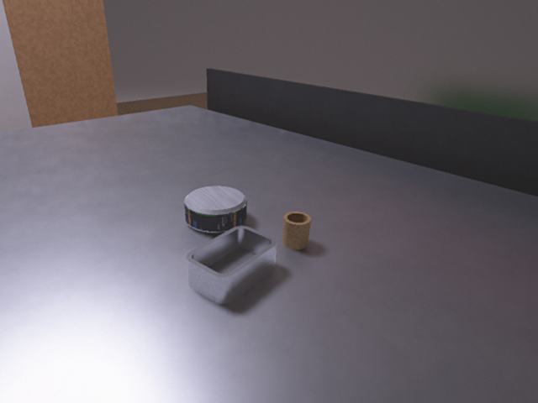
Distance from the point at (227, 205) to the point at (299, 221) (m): 0.097
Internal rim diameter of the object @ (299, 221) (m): 0.026
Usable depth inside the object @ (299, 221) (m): 0.027
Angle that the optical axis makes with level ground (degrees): 26
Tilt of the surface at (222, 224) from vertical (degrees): 0
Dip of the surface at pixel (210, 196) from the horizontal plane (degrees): 0
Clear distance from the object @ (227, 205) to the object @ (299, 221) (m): 0.061
